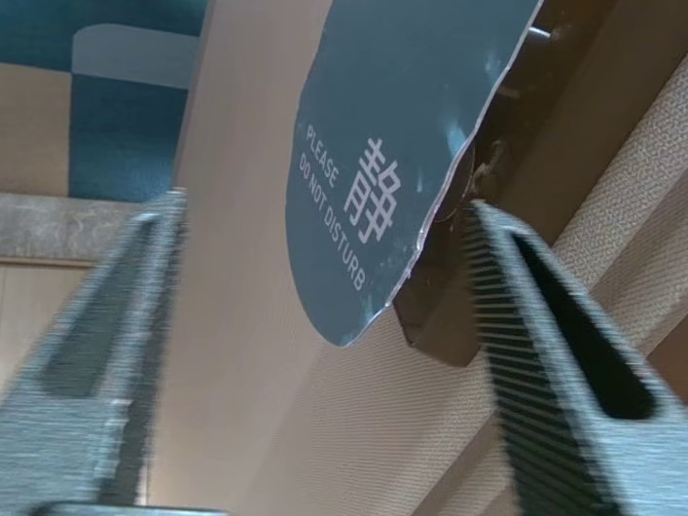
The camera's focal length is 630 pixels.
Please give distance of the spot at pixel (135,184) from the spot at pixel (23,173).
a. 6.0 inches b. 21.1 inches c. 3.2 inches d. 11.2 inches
d

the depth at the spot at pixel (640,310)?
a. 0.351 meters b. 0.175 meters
b

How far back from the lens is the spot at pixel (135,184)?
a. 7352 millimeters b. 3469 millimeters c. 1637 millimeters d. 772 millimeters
c

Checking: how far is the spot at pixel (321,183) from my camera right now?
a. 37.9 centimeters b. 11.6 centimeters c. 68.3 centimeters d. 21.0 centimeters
d

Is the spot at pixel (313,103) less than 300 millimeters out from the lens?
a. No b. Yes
b

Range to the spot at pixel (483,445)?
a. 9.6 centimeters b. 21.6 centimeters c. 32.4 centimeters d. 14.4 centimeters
b

